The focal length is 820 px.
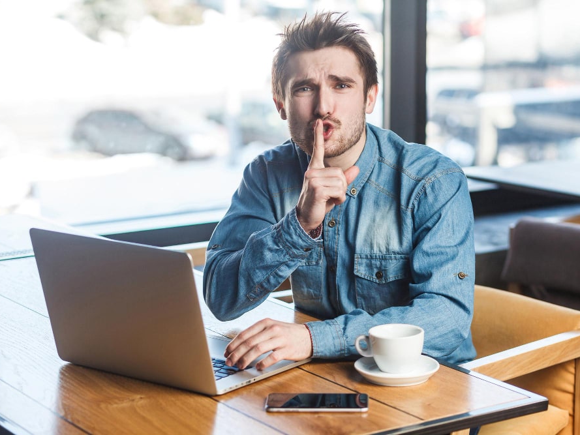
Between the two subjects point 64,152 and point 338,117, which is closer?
point 338,117

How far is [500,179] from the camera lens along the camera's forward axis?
3018mm

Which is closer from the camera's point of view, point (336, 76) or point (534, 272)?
point (336, 76)

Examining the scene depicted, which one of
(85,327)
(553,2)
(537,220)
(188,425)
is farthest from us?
(553,2)

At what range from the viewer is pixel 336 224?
1797 millimetres

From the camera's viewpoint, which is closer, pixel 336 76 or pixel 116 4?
pixel 336 76

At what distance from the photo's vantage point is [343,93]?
1.76 m

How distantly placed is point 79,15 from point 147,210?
738 millimetres

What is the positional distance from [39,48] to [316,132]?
4.59 ft

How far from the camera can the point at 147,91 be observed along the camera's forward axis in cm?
288

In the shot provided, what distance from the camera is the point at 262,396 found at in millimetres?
1276

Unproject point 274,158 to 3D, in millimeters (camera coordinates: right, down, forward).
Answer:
(-35, -138, 1927)

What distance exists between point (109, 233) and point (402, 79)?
136cm

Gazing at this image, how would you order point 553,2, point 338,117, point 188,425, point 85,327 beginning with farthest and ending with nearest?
point 553,2 → point 338,117 → point 85,327 → point 188,425

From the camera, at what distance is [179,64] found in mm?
2933

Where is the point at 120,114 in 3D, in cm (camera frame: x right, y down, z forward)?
(-59, -36, 286)

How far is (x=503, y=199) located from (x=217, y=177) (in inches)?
54.1

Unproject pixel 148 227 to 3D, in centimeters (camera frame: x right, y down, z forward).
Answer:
(-52, 4, 299)

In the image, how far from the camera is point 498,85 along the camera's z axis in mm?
3577

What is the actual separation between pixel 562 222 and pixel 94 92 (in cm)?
163

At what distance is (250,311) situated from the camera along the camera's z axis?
5.84 feet

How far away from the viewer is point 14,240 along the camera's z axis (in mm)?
2360

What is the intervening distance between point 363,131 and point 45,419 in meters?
0.93
